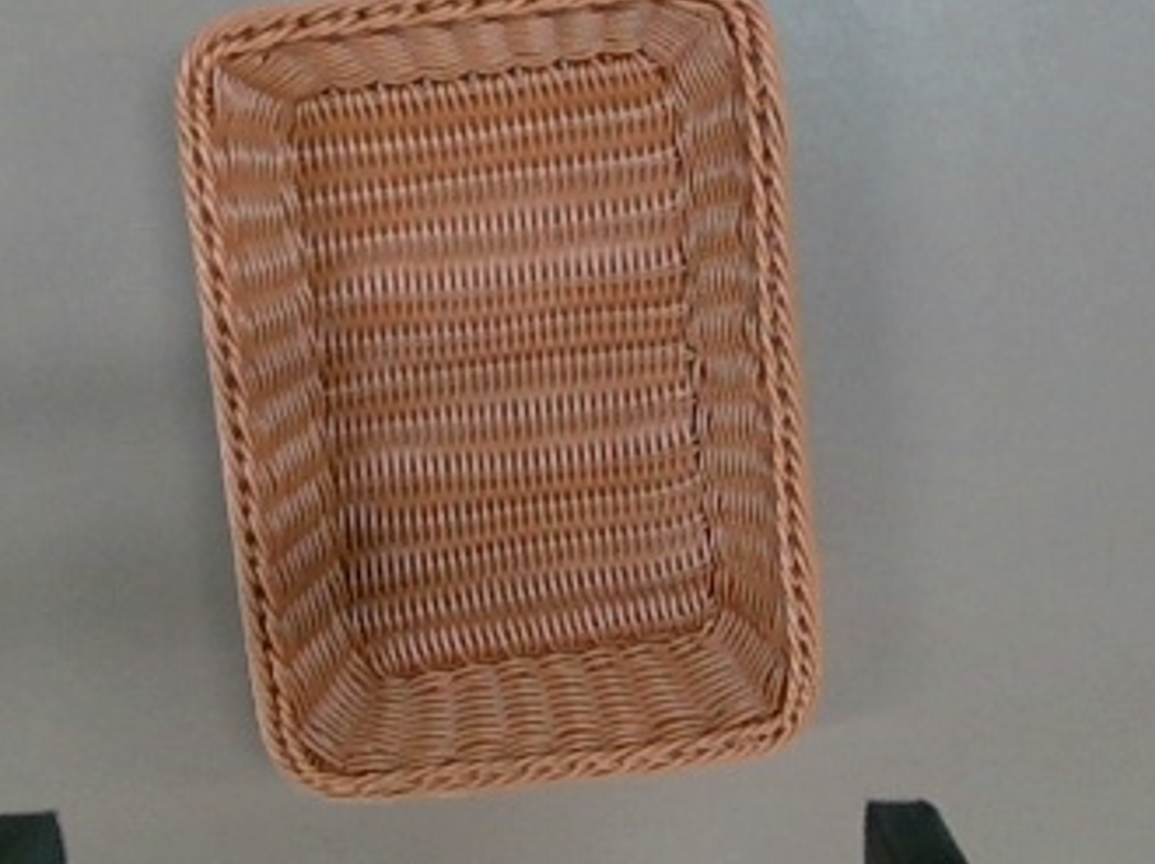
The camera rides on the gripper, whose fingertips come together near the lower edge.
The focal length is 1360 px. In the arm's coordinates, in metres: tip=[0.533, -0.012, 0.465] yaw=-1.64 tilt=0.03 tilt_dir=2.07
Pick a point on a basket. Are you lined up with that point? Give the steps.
Basket: at (236, 372)
Where the gripper would land: (549, 336)
Offset right in the picture ≈ -0.128 m
Offset up in the picture ≈ -0.006 m
Picture right, in the arm's axes = (cos(yaw), sin(yaw)) = (cos(-1.64), sin(-1.64)) = (-0.069, -0.998)
Picture up, in the arm's axes = (-sin(yaw), cos(yaw)) = (0.998, -0.069)
Move = offset right · picture right + offset up · picture up = -0.128 · (-0.069, -0.998) + (-0.006) · (0.998, -0.069) = (0.003, 0.128) m
New position = tip + move = (0.533, -0.012) + (0.003, 0.128) = (0.536, 0.116) m
Length of the move = √(0.003² + 0.128²) = 0.128 m
Lined up (within 0.02 m)? 0.128 ≥ 0.02, so no
